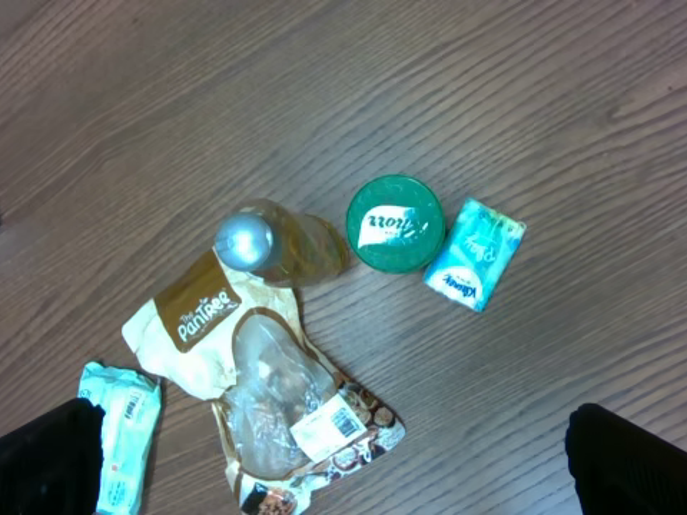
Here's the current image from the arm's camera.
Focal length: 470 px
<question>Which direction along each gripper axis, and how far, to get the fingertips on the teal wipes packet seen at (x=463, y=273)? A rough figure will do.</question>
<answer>right by 9 centimetres; down by 9 centimetres; forward by 24 centimetres</answer>
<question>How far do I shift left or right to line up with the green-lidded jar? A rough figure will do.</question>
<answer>right by 3 centimetres</answer>
